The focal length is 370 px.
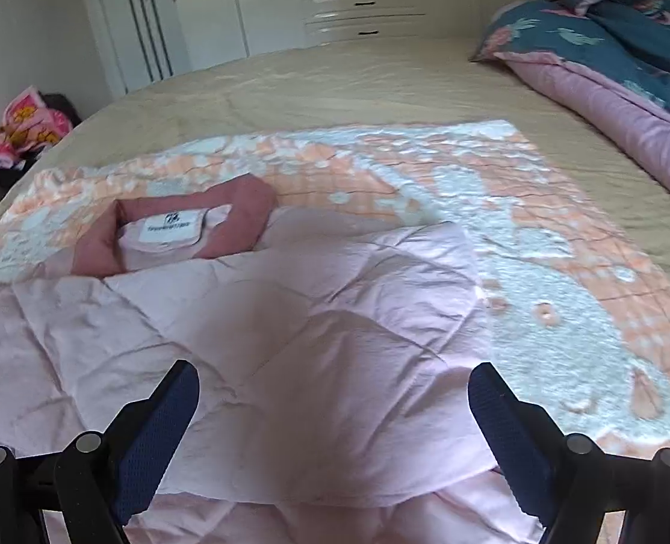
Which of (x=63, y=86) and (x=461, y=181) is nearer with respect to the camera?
(x=461, y=181)

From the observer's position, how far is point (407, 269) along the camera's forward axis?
0.779 feet

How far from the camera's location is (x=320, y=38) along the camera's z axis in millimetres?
2087

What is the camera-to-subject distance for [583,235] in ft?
1.065

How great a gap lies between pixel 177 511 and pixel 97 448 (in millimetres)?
149

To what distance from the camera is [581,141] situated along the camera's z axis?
0.509 m

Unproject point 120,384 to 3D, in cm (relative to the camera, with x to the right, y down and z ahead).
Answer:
(-13.7, 7.3, 20.0)

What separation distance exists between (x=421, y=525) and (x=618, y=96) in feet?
2.355

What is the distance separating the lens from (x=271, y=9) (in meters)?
1.918

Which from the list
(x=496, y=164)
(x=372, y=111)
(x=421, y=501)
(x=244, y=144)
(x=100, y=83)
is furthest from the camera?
(x=100, y=83)

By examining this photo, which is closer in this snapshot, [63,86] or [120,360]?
[120,360]

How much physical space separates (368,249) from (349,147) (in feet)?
0.986

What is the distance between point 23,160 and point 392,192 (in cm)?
181.9

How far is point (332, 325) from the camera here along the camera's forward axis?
217 mm

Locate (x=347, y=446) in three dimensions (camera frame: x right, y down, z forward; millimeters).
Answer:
(6, 87, 170)

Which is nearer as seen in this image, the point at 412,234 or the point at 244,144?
the point at 412,234

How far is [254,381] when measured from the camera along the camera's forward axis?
20.1cm

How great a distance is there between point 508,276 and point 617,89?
51.5 cm

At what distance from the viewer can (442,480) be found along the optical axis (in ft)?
0.514

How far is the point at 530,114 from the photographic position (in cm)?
60.2

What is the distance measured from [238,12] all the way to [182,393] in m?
2.568

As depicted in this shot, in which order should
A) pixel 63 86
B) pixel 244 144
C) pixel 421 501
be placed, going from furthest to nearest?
pixel 63 86, pixel 244 144, pixel 421 501

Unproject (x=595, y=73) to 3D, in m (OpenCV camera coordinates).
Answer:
(0.501, -0.379, 0.499)
